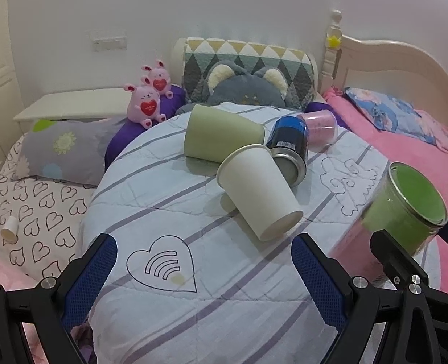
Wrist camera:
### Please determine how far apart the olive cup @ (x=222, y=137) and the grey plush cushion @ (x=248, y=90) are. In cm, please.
69.8 centimetres.

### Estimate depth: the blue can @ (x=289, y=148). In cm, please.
26.8 centimetres.

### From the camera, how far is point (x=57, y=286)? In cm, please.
5.9 centimetres.

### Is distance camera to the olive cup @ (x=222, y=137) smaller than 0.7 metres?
Yes.

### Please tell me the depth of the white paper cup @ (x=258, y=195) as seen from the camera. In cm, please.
21.7 centimetres.

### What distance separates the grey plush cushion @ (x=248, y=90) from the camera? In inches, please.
35.3 inches.

